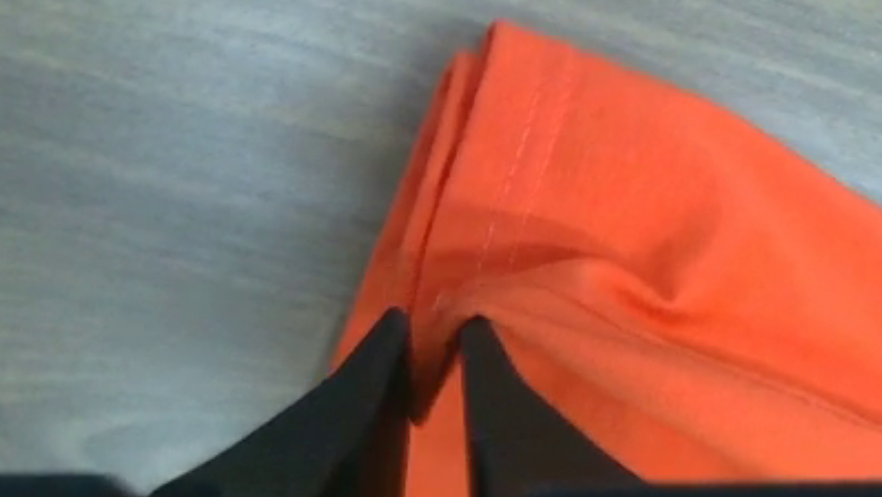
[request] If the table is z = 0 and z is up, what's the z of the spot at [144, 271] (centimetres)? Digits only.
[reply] 0.0
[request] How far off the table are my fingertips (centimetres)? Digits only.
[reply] 4.4
